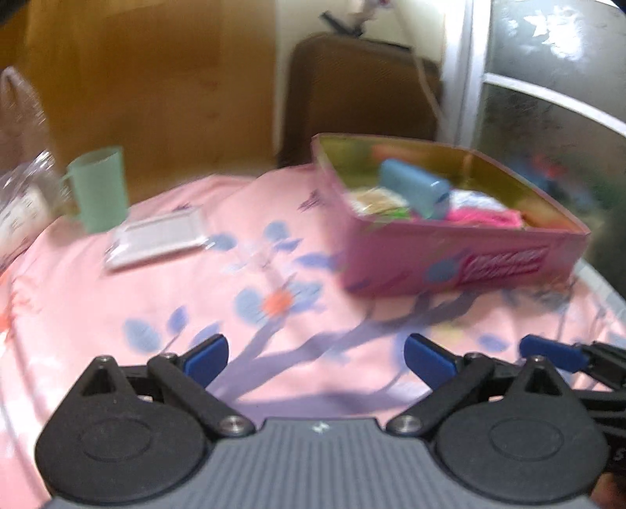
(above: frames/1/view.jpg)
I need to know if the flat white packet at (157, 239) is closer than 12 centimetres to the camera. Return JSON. {"answer": false}
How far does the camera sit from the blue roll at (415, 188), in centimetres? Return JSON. {"answer_cm": 31.6}
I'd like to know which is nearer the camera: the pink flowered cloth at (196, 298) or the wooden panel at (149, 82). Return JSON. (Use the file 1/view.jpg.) {"answer": "pink flowered cloth"}
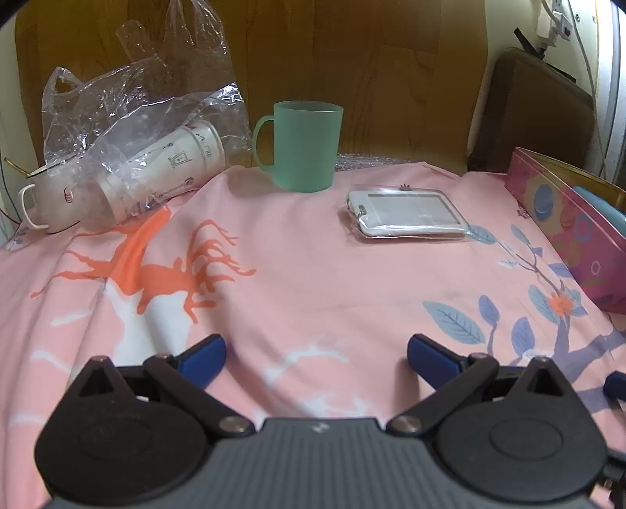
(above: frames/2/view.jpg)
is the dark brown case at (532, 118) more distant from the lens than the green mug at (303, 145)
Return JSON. {"answer": true}
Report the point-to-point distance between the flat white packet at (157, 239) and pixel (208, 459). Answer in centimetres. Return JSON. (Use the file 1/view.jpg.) {"answer_cm": 27.0}
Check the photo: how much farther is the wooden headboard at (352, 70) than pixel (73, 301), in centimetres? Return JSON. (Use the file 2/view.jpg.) {"answer_cm": 17.2}
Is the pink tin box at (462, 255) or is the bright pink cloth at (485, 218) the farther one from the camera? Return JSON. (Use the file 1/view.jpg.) {"answer": "bright pink cloth"}
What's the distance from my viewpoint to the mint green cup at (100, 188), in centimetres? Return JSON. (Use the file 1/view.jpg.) {"answer_cm": 28.2}
